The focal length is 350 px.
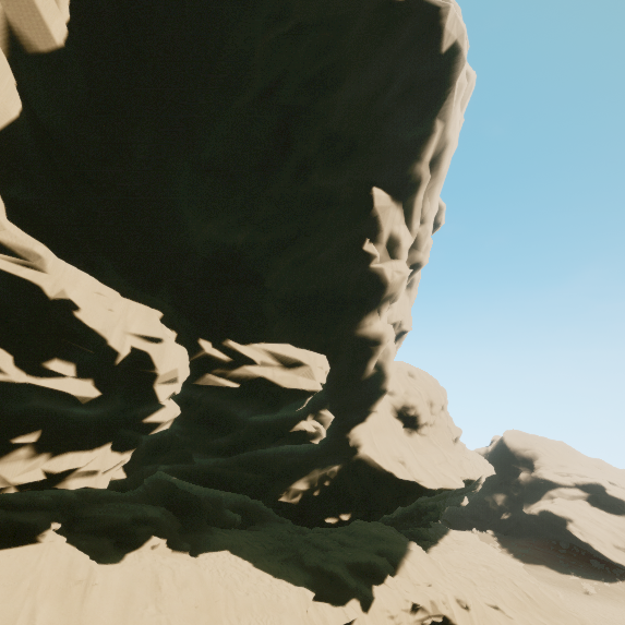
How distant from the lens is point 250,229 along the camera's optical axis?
18.0 meters

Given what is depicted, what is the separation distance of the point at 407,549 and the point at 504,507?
56.9 metres

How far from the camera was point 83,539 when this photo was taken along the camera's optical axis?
1321cm

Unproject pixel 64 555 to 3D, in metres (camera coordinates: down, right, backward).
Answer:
(7.74, -7.87, -10.78)

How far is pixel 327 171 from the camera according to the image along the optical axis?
1841 cm

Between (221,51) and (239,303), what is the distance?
10.8m

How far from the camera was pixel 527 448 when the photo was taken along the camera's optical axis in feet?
246

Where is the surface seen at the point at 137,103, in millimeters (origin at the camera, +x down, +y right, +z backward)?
(-7991, -6687, -13502)

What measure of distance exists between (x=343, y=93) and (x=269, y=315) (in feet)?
38.2

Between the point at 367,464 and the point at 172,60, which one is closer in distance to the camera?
the point at 172,60

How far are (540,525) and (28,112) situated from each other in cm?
7902

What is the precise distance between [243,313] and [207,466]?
36.7ft

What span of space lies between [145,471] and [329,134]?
20.1 meters

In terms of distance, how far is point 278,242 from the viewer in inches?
726

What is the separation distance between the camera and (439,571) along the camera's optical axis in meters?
21.7

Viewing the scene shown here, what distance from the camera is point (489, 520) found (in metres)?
66.4

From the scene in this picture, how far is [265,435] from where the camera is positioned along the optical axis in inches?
756

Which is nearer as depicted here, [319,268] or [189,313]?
[189,313]

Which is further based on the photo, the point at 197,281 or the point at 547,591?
the point at 547,591

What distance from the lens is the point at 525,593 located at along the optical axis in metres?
22.7

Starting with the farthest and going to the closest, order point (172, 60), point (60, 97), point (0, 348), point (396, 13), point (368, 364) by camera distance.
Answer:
point (368, 364), point (396, 13), point (172, 60), point (60, 97), point (0, 348)

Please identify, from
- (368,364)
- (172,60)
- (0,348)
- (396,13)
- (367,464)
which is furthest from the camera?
(368,364)

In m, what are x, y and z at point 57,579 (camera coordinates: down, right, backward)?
(7.87, -7.51, -9.96)
